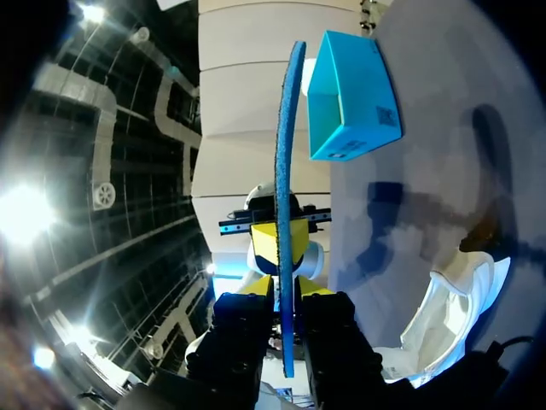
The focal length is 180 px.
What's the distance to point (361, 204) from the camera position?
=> 54.2 cm, roughly.
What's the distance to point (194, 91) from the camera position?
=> 430.3 cm, roughly.
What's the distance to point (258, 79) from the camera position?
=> 149.5 cm, roughly.
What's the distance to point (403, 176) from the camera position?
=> 31.5 cm, roughly.
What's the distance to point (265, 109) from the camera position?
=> 167.4 cm, roughly.
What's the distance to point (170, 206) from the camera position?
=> 418.0 cm, roughly.
